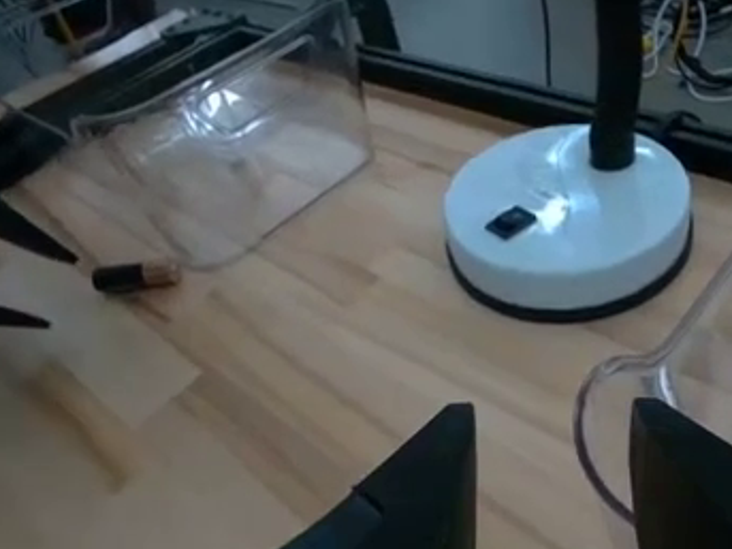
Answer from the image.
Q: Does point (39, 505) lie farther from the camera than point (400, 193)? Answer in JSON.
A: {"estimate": false}
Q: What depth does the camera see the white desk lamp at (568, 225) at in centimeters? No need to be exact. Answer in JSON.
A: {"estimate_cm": 32}
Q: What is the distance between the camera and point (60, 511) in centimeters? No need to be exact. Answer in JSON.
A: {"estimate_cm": 32}
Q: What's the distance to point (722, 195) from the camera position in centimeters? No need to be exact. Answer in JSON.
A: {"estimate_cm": 35}
